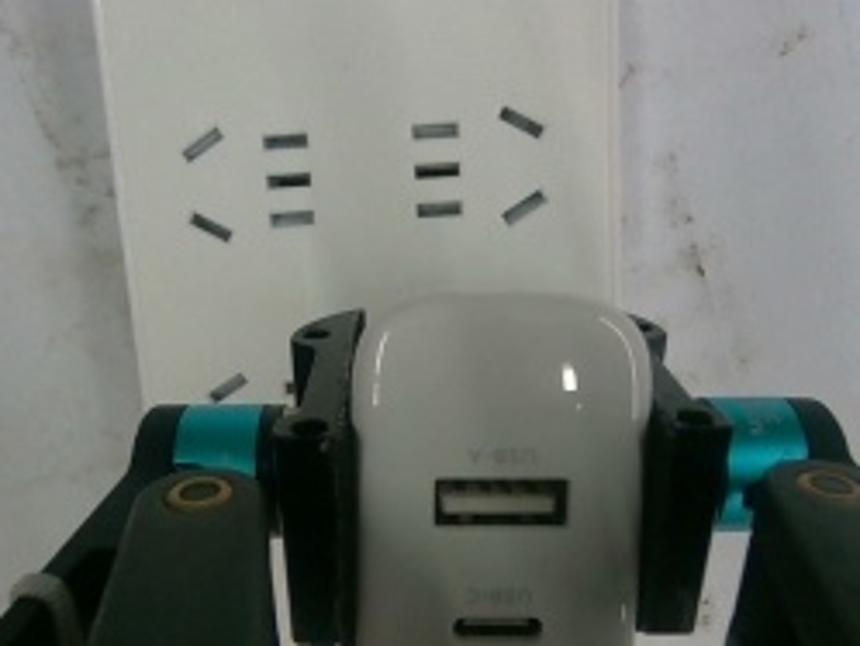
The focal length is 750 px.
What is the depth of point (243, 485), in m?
0.079
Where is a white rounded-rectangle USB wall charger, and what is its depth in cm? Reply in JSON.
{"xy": [499, 388], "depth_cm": 8.9}
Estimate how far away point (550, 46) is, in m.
0.119
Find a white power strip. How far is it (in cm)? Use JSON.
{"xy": [367, 143], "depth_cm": 12.4}
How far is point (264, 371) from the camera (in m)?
0.133
